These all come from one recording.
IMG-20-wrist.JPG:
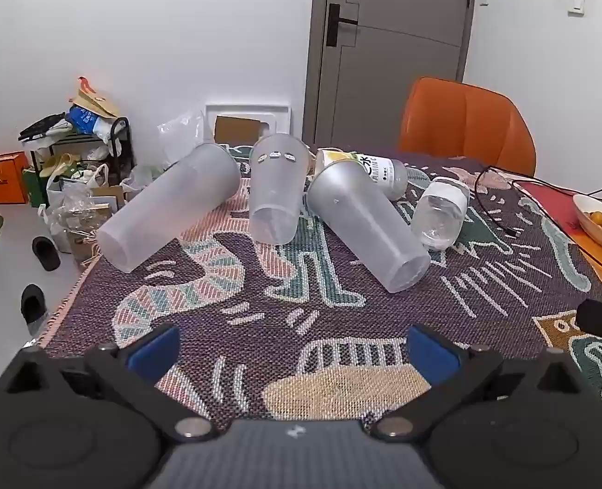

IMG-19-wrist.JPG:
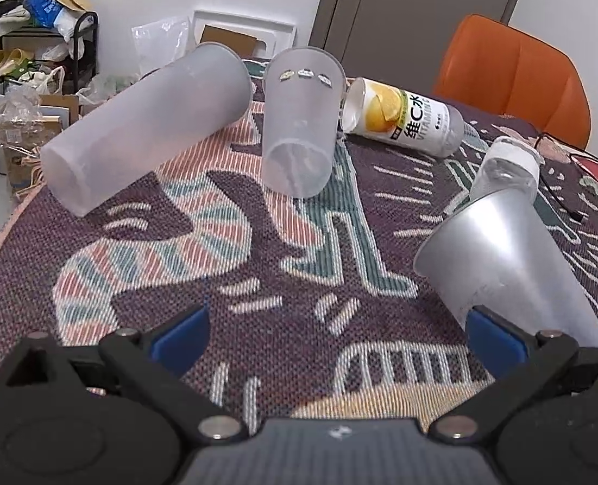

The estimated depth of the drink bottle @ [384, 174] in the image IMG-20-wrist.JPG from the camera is 44.8 cm.
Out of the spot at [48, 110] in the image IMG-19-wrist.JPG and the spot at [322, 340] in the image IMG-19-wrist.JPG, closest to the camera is the spot at [322, 340] in the image IMG-19-wrist.JPG.
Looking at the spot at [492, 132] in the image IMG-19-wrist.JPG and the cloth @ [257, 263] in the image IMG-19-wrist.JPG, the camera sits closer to the cloth @ [257, 263] in the image IMG-19-wrist.JPG.
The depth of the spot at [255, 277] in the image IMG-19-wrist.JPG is 24.7 cm.
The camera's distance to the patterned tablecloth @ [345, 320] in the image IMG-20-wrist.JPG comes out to 29.7 cm.
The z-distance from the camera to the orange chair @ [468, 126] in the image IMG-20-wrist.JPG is 88.0 cm.
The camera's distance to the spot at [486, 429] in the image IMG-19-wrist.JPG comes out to 5.8 cm.
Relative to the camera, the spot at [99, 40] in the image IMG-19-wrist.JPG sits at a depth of 150.8 cm.
